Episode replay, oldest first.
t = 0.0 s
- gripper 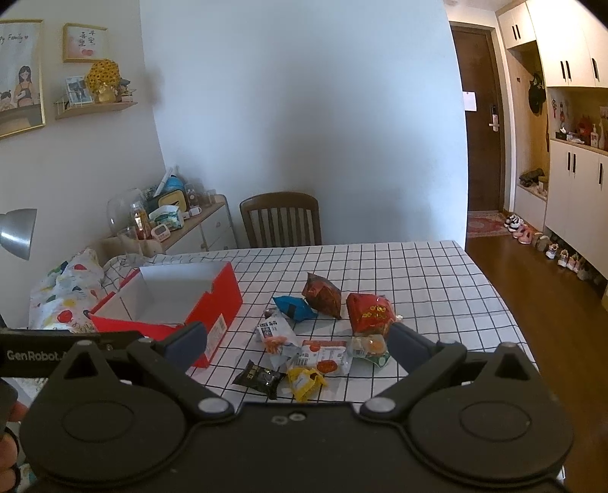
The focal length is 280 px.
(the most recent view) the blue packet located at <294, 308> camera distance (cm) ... 49
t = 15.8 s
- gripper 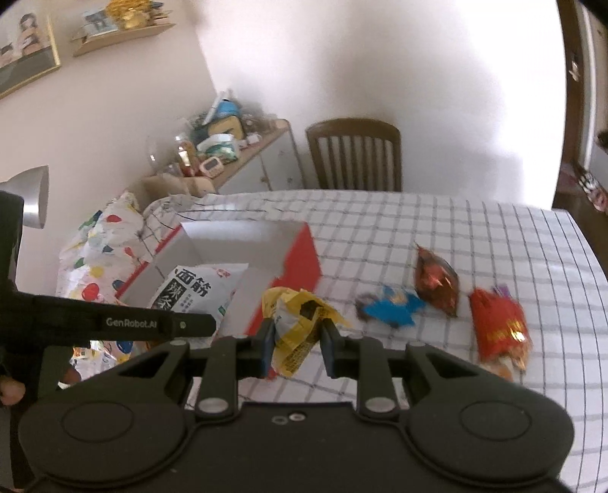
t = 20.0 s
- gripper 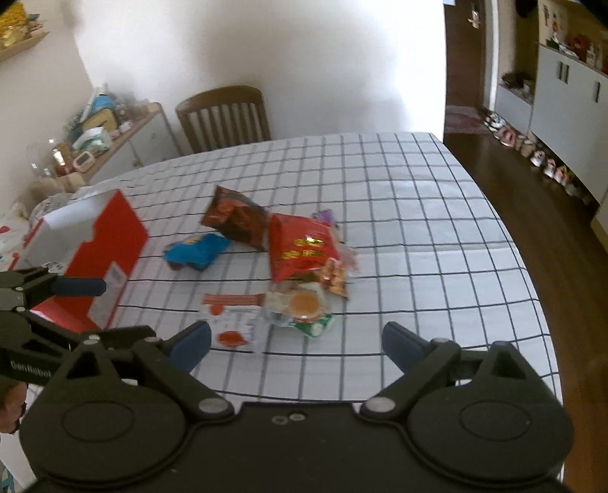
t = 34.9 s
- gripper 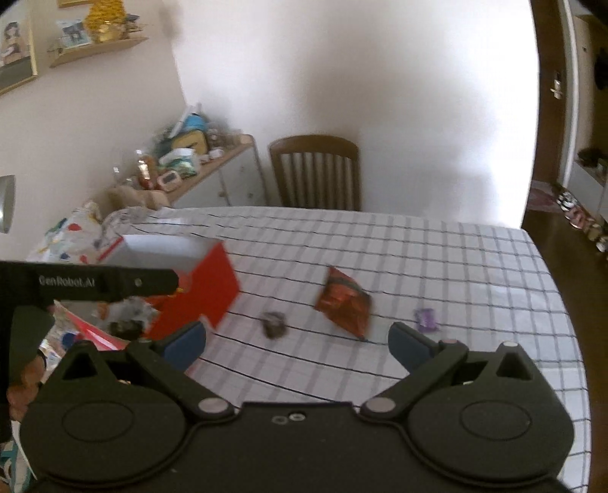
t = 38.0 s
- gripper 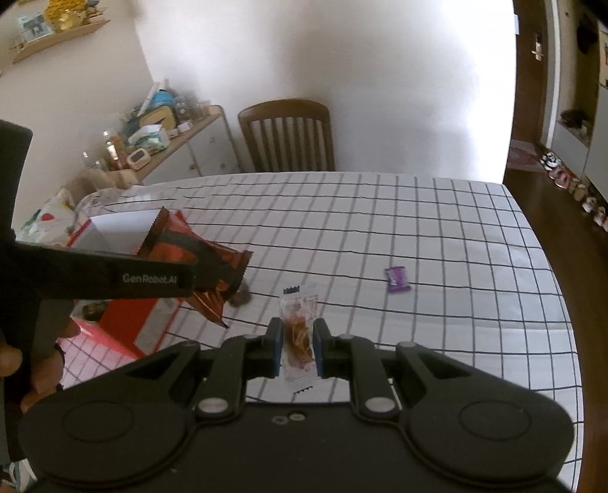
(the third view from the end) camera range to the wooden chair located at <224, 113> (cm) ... 107
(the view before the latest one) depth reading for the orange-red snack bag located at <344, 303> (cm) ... 34
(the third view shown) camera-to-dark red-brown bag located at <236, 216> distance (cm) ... 34
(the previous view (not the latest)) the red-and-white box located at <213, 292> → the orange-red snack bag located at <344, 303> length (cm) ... 19
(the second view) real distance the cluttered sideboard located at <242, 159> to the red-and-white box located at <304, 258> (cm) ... 69
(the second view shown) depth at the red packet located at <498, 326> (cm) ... 25
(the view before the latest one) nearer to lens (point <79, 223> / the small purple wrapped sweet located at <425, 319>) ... small purple wrapped sweet located at <425, 319>
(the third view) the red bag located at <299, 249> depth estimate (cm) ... 27
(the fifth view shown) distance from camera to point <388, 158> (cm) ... 111
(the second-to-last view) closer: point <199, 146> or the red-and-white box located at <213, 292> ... red-and-white box located at <213, 292>
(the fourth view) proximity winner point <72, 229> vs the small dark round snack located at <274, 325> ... small dark round snack located at <274, 325>
